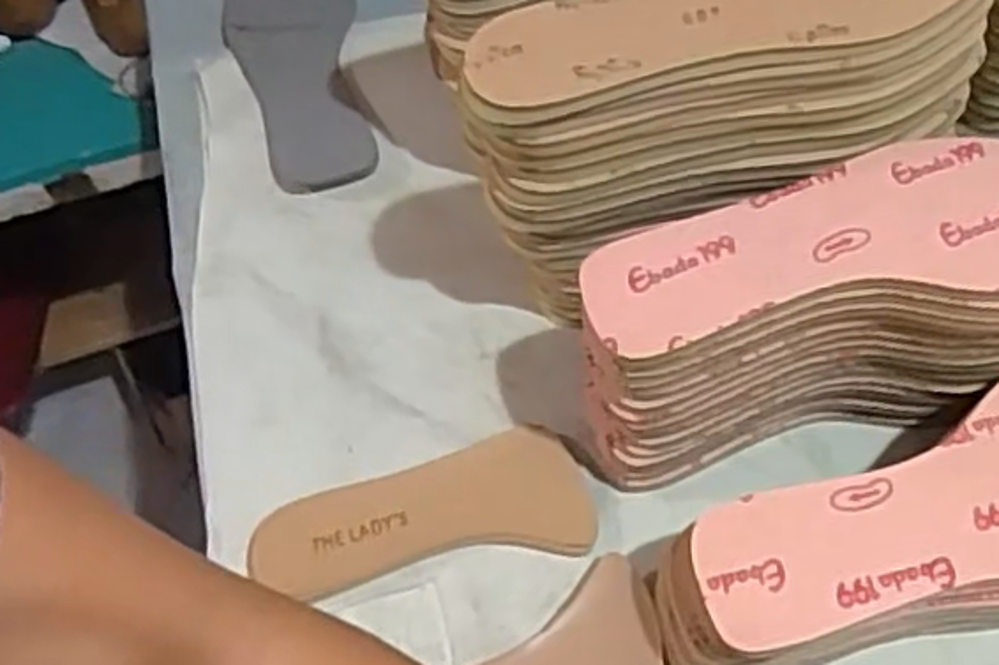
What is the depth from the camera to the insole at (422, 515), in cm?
51.2
